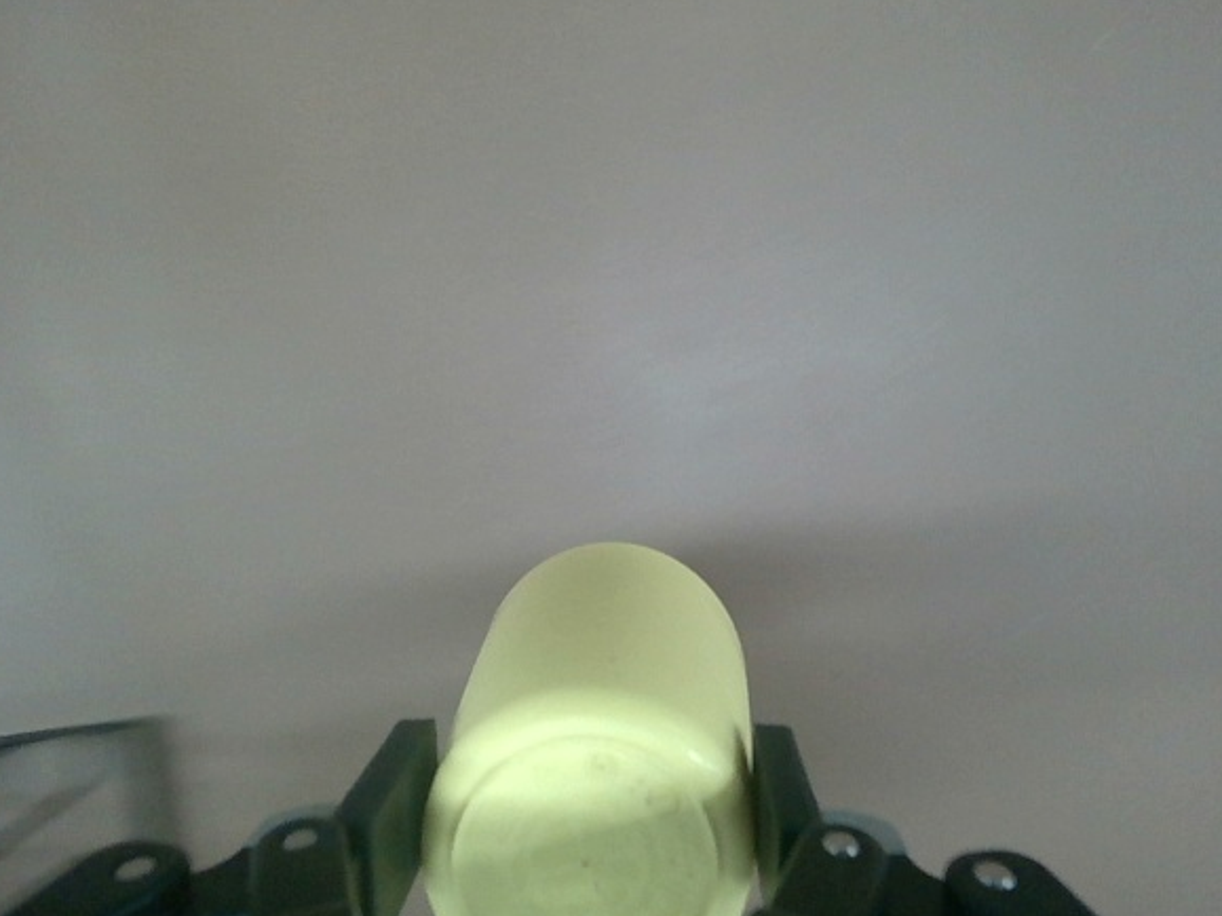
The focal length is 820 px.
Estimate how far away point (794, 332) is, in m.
0.348
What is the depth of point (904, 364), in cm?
34.4
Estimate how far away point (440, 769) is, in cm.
14.1
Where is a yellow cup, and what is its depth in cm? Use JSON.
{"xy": [589, 809], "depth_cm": 13.3}
